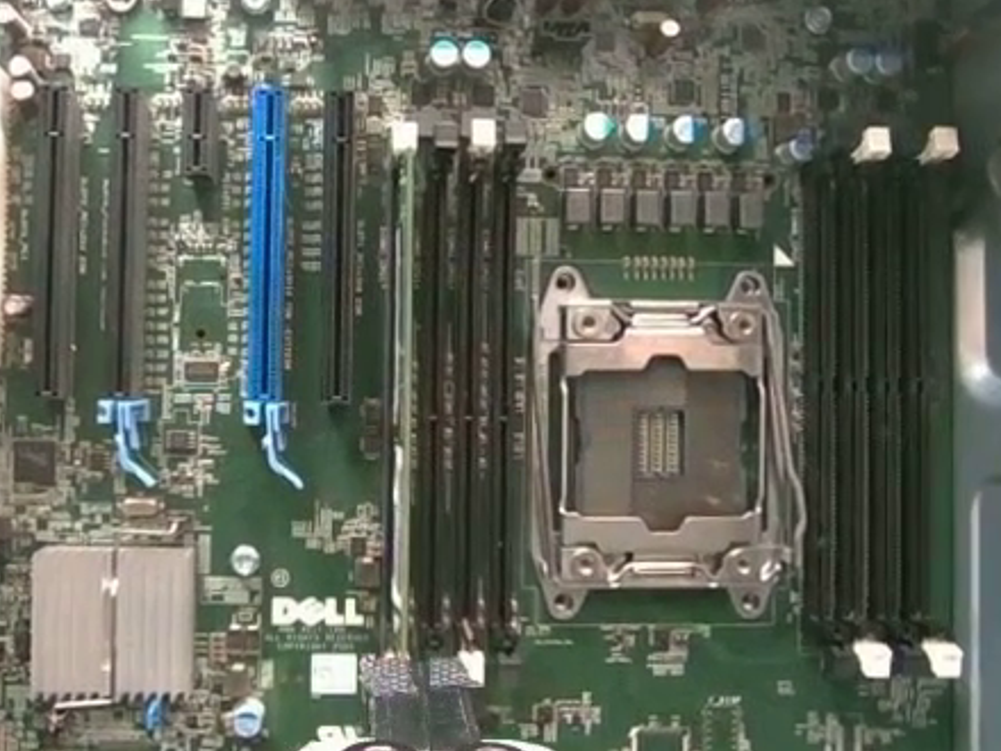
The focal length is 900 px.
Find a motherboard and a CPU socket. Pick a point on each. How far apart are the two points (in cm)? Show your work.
Motherboard: pixel (469, 306), depth ≈ 26.3 cm
CPU socket: pixel (660, 415), depth ≈ 26.4 cm
Offset in the image plane ≈ 6.5 cm
Depth offset = 26.4 − 26.3 = 0.1 cm
Straight-line distance = √(offset in the image plane² + depth offset²) = √(6.5² + 0.1²) = 6.5 cm
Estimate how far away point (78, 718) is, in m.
0.26
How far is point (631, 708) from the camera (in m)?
0.26
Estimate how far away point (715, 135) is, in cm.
26.9
